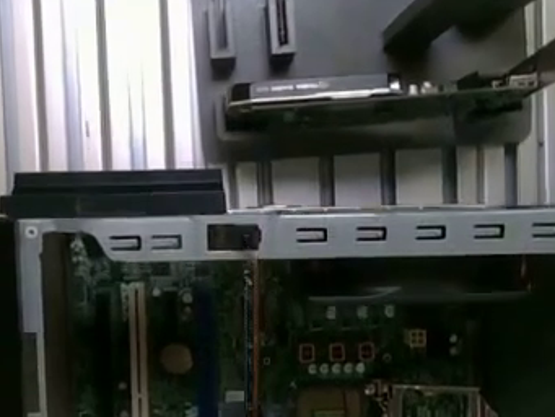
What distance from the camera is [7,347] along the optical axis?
0.227 meters

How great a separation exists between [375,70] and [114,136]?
166mm

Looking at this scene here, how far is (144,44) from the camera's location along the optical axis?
0.403 m

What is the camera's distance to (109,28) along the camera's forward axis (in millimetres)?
401

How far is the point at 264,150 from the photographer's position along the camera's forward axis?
40.5cm

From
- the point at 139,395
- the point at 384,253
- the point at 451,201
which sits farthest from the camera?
the point at 451,201

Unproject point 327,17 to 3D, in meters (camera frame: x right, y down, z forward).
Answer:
(0.030, -0.116, 0.406)

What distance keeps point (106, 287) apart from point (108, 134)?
0.316 feet

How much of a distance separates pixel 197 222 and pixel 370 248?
0.064m

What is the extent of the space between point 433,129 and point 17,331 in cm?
28.7

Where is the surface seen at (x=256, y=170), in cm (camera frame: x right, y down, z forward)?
(-1.4, -2.4, 41.0)

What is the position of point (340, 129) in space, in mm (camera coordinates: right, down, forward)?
(38, -48, 402)

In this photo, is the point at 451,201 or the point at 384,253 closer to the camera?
the point at 384,253

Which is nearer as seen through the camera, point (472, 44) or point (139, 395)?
point (139, 395)

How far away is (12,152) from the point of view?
392 millimetres

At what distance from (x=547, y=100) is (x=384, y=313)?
172 millimetres

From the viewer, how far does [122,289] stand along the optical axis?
0.382 meters

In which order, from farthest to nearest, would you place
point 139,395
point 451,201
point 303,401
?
1. point 451,201
2. point 303,401
3. point 139,395

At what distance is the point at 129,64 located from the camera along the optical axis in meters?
0.402

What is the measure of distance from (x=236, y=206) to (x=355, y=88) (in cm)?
11.4

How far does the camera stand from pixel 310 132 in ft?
1.320

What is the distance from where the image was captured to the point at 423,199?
422 millimetres

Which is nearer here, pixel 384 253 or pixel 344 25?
pixel 384 253
